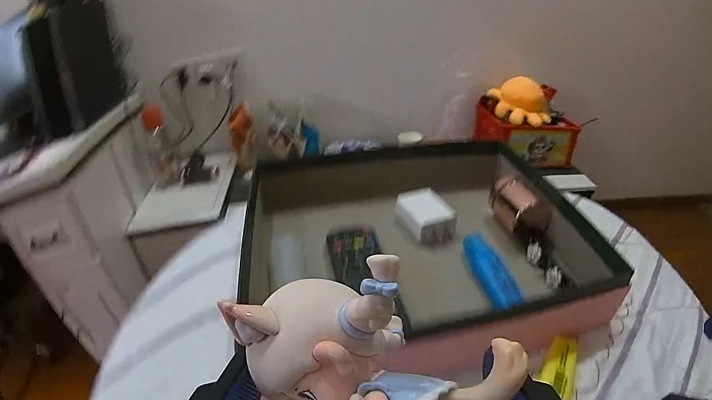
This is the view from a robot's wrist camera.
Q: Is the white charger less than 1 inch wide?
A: no
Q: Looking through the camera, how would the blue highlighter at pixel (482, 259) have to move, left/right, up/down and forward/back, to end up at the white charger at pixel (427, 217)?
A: 1.7 inches left, 1.5 inches up, 1.3 inches forward
